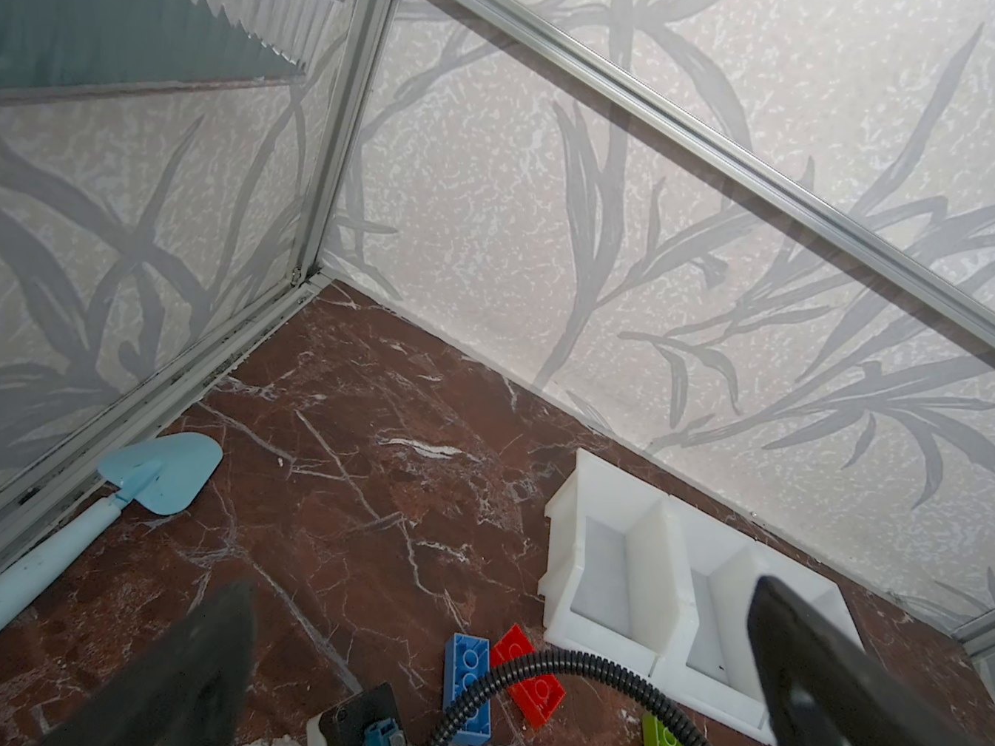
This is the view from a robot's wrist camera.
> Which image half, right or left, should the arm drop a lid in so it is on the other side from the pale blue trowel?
right
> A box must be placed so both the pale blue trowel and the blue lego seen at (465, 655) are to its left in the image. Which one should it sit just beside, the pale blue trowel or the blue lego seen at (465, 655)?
the blue lego
